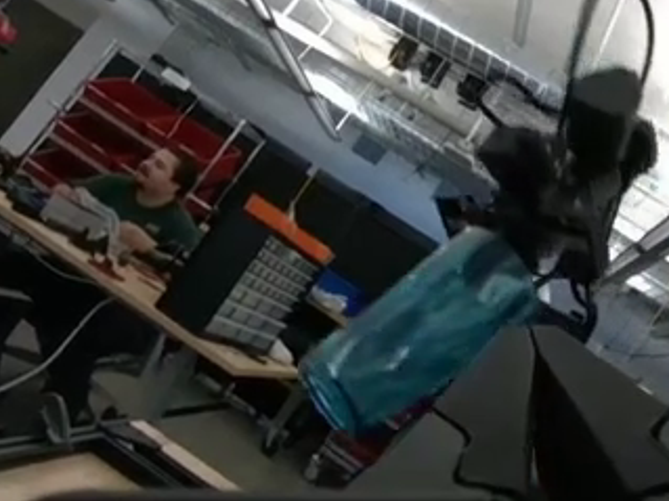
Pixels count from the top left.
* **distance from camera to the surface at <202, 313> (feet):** 7.6
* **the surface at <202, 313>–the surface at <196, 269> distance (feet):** 0.5
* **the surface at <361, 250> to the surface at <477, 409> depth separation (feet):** 16.8
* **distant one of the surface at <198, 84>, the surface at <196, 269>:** surface at <198, 84>
